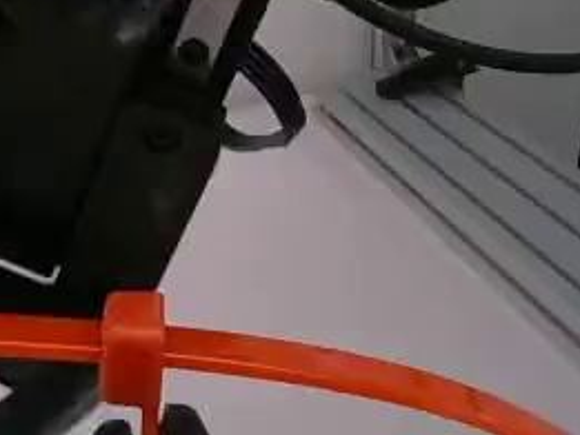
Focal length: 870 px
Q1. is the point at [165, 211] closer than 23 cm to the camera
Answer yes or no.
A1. Yes.

